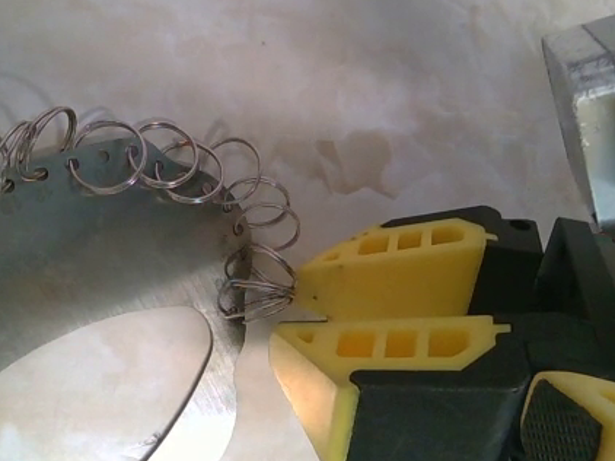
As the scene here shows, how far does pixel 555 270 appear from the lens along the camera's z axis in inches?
6.98

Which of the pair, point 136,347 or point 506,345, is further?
point 136,347

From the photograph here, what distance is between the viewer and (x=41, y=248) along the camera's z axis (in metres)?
0.16

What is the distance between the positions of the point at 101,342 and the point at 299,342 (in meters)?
0.06

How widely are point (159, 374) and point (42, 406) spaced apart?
0.120ft

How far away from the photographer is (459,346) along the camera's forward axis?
150mm

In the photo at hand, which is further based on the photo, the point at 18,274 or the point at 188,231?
the point at 188,231

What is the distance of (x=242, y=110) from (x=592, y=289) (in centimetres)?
12.0

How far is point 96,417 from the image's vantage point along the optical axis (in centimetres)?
17.0

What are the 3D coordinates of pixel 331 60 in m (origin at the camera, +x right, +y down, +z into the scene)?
(0.009, -0.068, 0.228)

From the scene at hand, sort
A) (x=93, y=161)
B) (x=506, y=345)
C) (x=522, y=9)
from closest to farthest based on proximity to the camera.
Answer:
(x=506, y=345), (x=93, y=161), (x=522, y=9)

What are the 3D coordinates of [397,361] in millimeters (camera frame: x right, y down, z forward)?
(21, 31, 146)

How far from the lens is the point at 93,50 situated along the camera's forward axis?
0.552ft

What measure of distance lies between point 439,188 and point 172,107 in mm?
133

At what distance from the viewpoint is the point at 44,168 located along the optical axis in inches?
6.24

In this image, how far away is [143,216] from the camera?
17.8cm

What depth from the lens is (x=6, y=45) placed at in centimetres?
15.2
